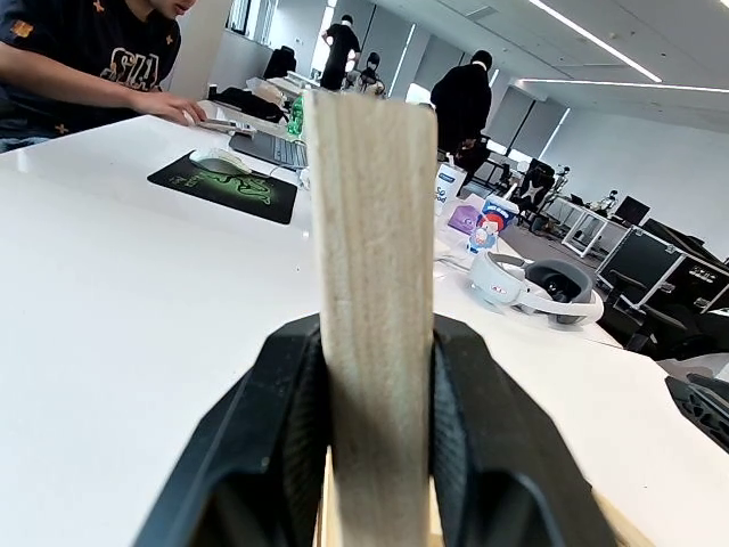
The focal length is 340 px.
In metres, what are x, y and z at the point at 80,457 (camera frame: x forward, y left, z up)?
(0.216, 0.184, -0.100)

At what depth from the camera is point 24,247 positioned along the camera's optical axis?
0.345 m

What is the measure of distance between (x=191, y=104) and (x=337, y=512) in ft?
3.843

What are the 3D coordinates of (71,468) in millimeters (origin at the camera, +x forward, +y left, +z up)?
(209, 184, -104)

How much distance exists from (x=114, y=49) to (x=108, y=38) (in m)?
0.027

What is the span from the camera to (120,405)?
0.825 ft

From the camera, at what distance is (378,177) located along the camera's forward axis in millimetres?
66

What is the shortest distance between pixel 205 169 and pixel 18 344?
1.880ft

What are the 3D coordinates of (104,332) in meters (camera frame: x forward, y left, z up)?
(0.299, 0.231, -0.029)

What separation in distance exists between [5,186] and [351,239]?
0.583 m

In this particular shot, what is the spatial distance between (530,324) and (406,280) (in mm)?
684

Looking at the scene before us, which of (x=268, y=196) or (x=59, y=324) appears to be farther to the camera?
(x=268, y=196)

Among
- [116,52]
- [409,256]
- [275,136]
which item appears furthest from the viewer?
[275,136]

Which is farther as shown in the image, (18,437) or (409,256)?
(18,437)

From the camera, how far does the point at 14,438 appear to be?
0.687 ft

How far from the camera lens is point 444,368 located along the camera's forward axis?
6.6cm

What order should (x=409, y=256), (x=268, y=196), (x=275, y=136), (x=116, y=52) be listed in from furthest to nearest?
(x=275, y=136)
(x=116, y=52)
(x=268, y=196)
(x=409, y=256)

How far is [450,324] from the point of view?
79mm

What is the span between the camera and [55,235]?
1.243 ft

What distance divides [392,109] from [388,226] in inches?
0.83

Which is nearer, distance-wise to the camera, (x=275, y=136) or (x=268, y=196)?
(x=268, y=196)

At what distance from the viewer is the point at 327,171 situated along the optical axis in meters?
0.065

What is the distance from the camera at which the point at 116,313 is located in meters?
0.320
